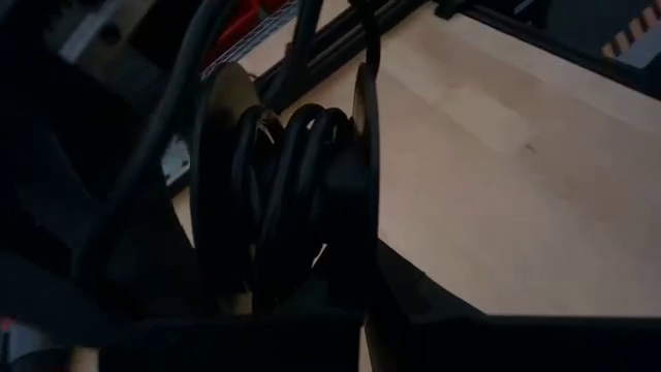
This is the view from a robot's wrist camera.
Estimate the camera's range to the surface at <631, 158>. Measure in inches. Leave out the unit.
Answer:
10.2
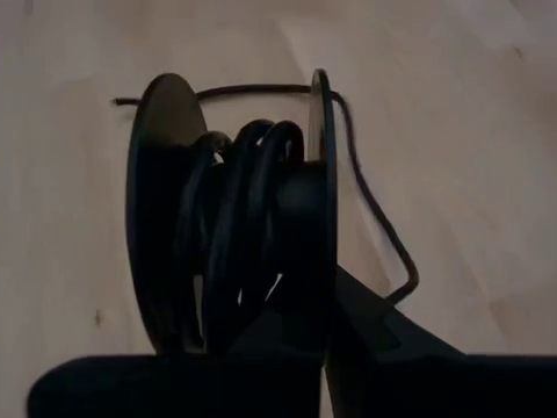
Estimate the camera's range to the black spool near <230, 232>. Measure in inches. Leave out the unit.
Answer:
3.3
